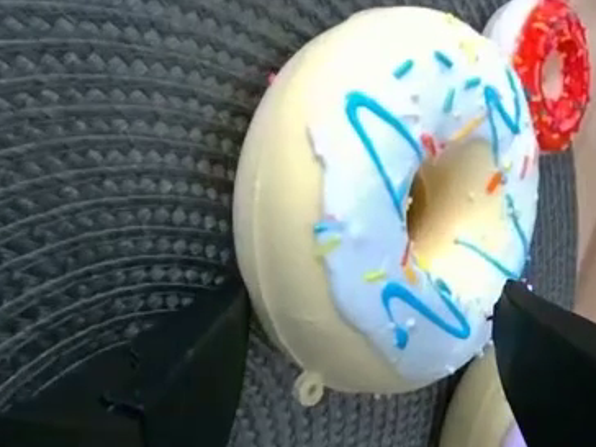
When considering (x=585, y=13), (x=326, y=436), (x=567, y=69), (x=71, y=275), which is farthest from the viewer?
(x=585, y=13)

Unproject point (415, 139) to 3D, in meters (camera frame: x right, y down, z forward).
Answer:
(0.023, -0.016, 0.103)

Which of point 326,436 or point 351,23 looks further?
point 326,436

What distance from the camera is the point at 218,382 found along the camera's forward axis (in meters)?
0.085

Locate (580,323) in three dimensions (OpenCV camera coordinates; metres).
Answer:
(0.045, 0.016, 0.081)

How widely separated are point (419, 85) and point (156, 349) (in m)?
0.068

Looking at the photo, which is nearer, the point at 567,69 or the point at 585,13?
the point at 567,69

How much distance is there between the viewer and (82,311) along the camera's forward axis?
9.5 centimetres

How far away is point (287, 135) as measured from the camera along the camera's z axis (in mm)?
95

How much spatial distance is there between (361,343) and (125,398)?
50mm

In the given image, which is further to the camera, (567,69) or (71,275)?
(567,69)

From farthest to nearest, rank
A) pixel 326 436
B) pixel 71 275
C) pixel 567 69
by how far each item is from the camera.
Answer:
pixel 567 69
pixel 326 436
pixel 71 275

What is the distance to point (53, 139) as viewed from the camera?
3.50 inches

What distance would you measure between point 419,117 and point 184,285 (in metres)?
0.058

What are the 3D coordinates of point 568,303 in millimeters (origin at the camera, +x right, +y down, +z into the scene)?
(120, 36, 227)

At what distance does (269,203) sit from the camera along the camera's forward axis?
96 millimetres

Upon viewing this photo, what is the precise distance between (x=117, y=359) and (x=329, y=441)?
8.5cm

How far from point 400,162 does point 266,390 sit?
6.2 centimetres

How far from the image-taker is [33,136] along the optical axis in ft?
0.285

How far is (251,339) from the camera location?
12.0 cm

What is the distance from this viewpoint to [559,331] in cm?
7.8

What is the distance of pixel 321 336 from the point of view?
0.100 meters

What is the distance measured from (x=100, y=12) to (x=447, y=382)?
0.147 m
